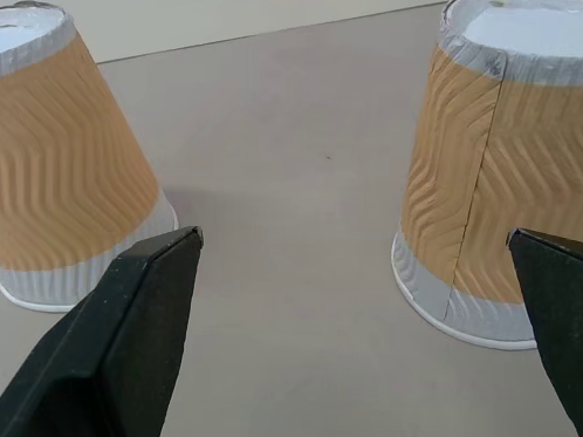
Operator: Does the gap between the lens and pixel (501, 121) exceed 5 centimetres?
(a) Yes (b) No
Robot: a
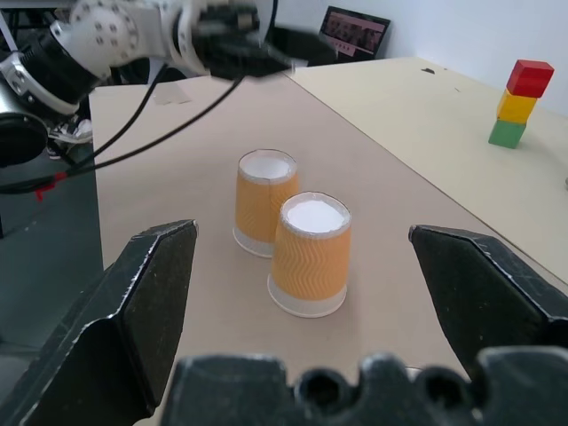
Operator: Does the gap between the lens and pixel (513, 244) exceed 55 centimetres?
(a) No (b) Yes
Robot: a
